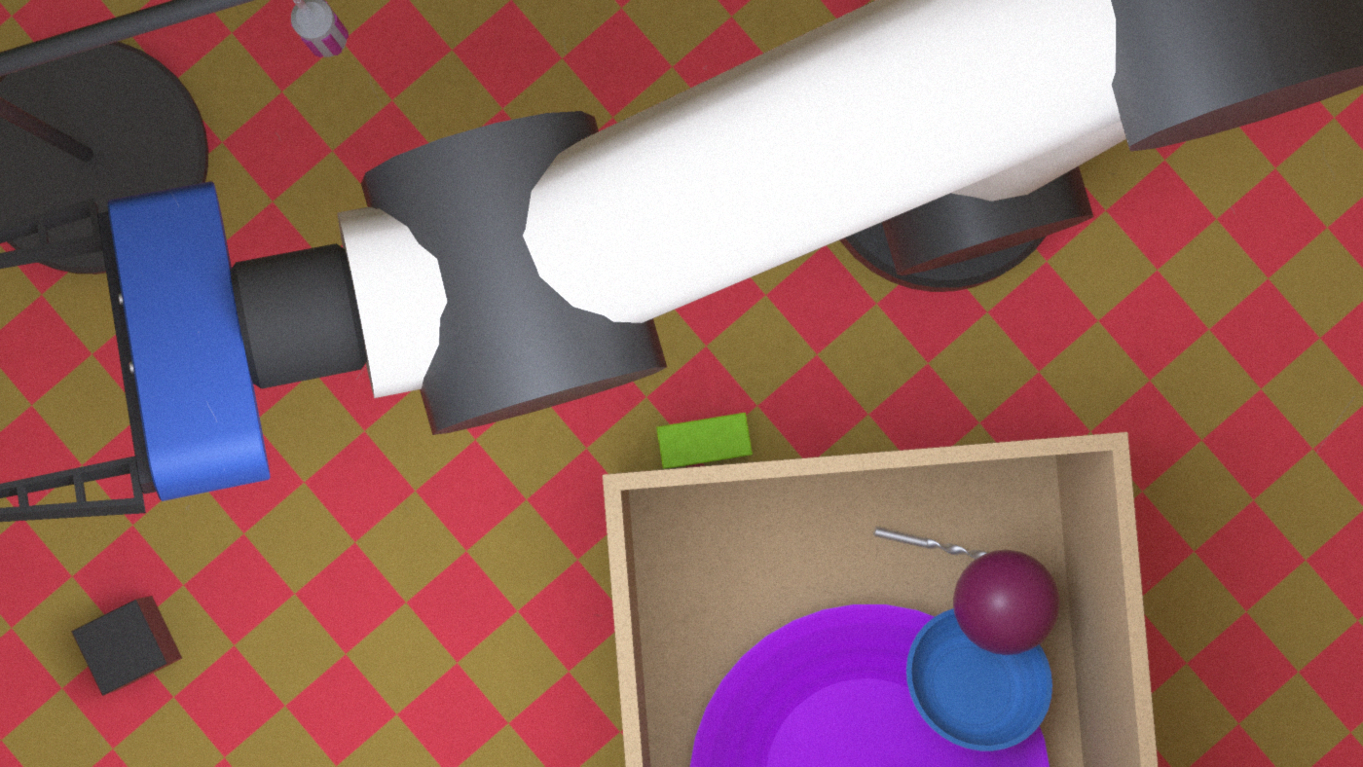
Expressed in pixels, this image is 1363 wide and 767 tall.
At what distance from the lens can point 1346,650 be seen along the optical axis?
1266 millimetres

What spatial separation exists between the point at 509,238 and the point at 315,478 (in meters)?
0.386

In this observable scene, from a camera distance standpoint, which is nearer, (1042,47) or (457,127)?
(1042,47)

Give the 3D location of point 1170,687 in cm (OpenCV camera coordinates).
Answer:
(27.7, 17.3, 126.5)

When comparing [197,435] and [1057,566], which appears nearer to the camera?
[197,435]

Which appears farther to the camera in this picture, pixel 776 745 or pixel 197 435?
pixel 776 745

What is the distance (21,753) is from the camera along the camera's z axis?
4.144ft

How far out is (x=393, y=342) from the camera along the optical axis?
0.936m

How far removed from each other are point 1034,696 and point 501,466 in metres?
0.324

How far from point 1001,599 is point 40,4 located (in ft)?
2.101

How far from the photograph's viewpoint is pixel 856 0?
50.49 inches

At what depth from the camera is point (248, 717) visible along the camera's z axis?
1264 millimetres

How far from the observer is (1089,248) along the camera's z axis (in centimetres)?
127.6

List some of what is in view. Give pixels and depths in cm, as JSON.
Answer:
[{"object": "block", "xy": [704, 440], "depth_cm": 125.6}]

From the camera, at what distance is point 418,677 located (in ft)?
4.150

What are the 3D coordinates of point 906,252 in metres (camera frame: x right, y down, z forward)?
(0.115, -0.067, 1.136)

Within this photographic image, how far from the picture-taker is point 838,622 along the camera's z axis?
1.243 meters

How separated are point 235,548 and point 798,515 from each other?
12.64 inches
